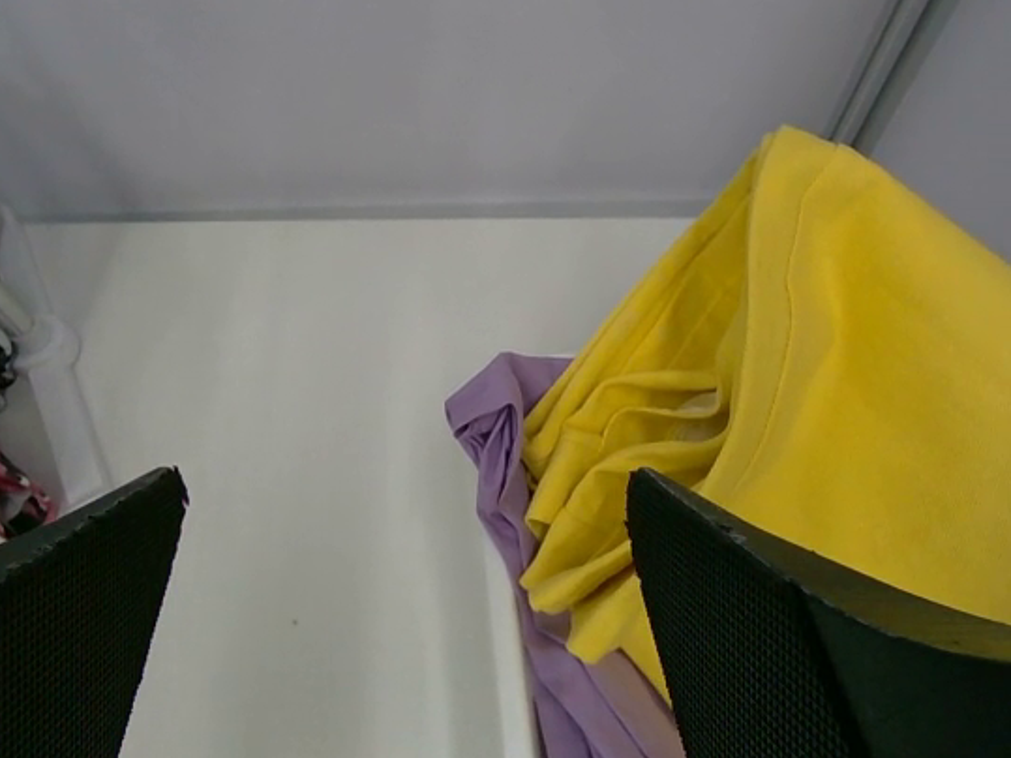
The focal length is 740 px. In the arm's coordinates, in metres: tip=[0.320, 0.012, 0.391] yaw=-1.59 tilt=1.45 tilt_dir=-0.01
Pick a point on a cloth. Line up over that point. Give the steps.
Cloth: pixel (612, 745)
Spot straight below the gripper: (461, 732)
Error right in the picture ~ 0.071 m
Error up in the picture ~ -0.025 m
Picture right, in the arm's axes = (cos(yaw), sin(yaw)) = (cos(-1.59), sin(-1.59)) = (-0.019, -1.000)
Picture up, in the arm's axes = (-sin(yaw), cos(yaw)) = (1.000, -0.019)
Move = error right * picture right + error up * picture up = 0.071 * (-0.019, -1.000) + (-0.025) * (1.000, -0.019) = (-0.026, -0.071) m
Goal = tip + move = (0.320, 0.012) + (-0.026, -0.071) = (0.294, -0.059) m
Distance to move = sqrt((-0.026)**2 + (-0.071)**2) = 0.076 m
Lined up before the move (within 0.02 m)? 0.076 >= 0.02, so no
